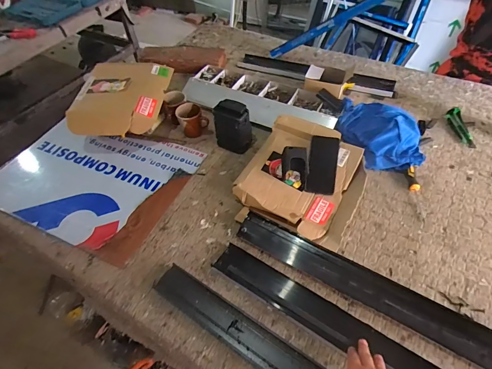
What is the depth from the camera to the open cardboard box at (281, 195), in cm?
83.6
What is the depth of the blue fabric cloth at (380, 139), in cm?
92.6
